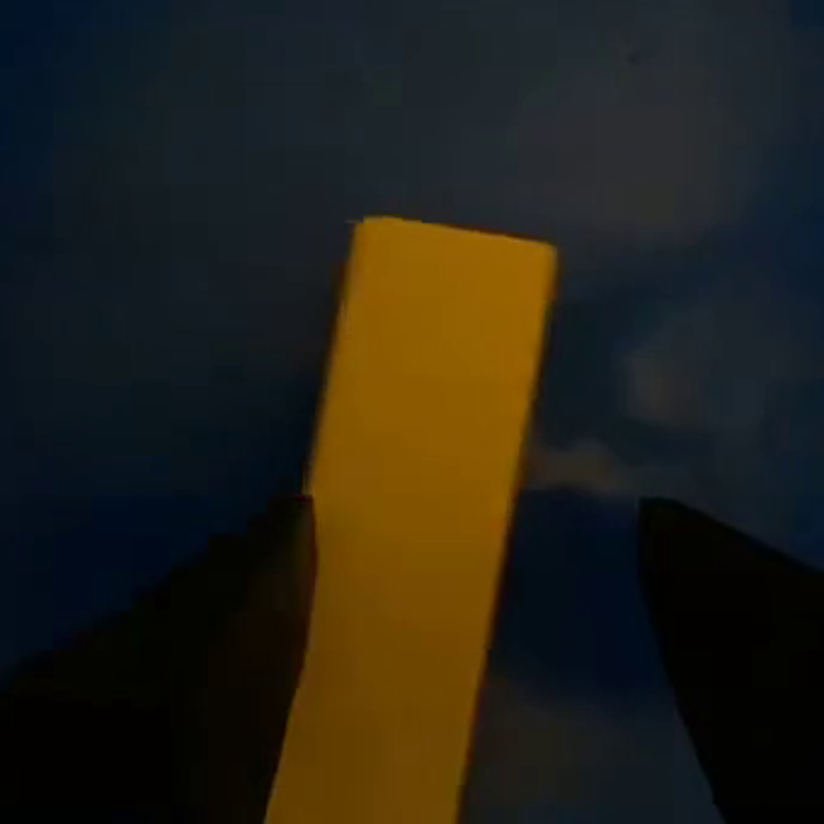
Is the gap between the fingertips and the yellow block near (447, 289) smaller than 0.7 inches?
no
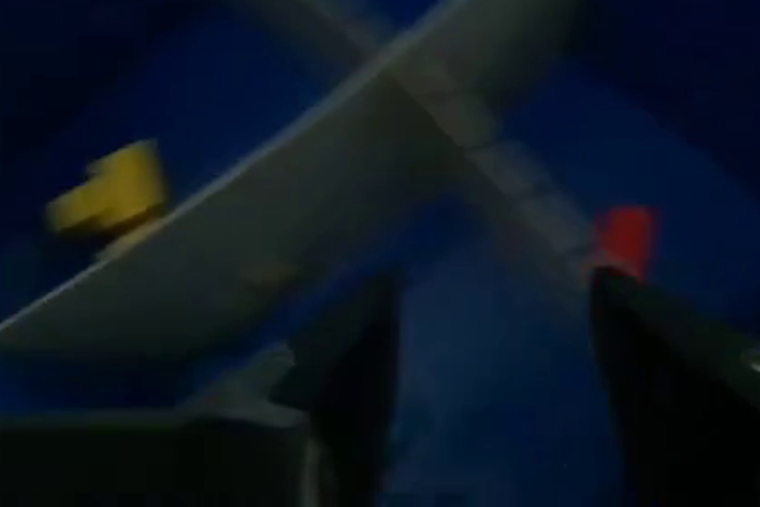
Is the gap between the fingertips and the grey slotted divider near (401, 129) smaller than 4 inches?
no
